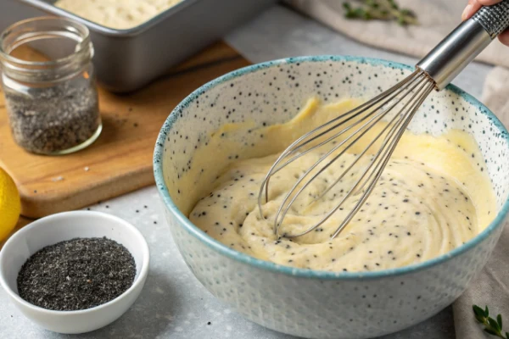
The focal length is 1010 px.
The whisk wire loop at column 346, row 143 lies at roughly 0.595m from the camera.
